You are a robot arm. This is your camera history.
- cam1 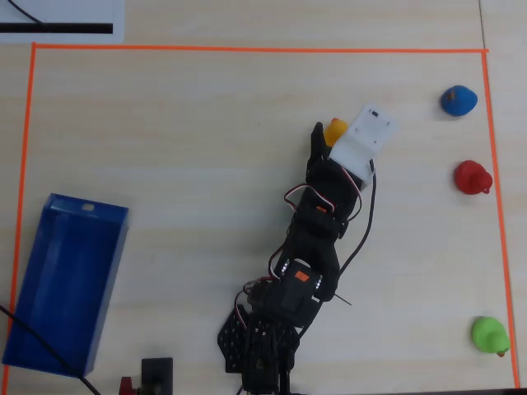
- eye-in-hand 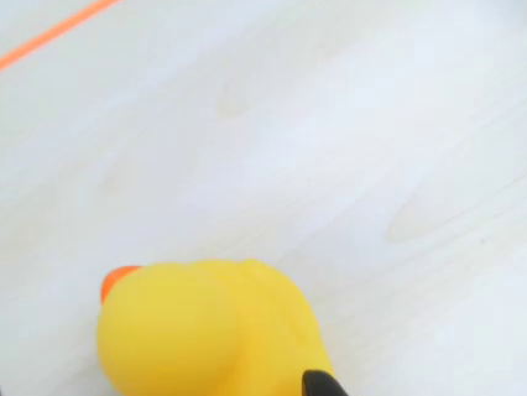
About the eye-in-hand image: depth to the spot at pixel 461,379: 13 centimeters
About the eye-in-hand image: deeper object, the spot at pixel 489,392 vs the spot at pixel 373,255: the spot at pixel 373,255
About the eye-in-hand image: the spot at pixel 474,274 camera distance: 15 centimeters
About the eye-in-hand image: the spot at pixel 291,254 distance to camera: 16 centimeters
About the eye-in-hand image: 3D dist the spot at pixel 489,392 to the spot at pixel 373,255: 5 centimeters
